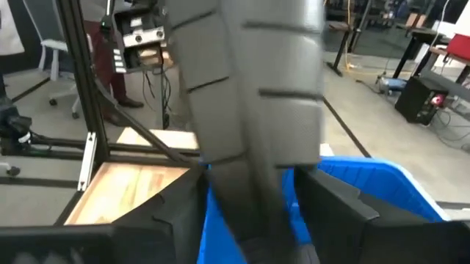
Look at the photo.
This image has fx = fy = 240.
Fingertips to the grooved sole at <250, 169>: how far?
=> 2.5 centimeters.
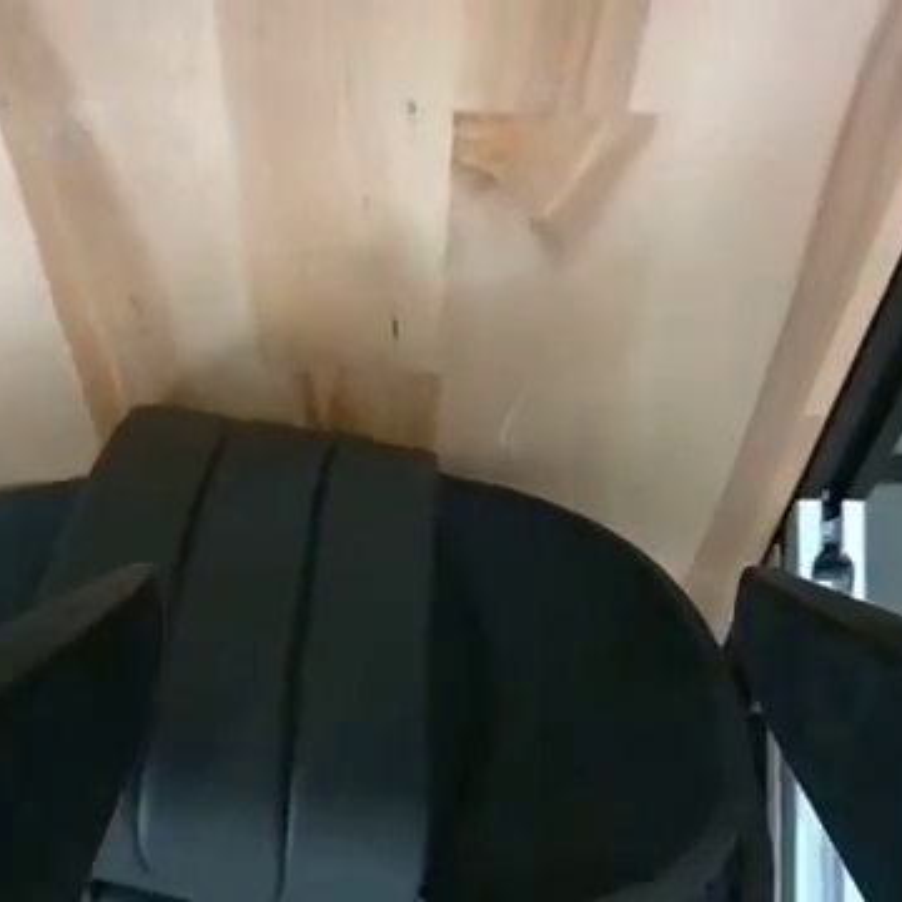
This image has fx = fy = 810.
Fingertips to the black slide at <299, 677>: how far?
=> 5.4 centimeters.
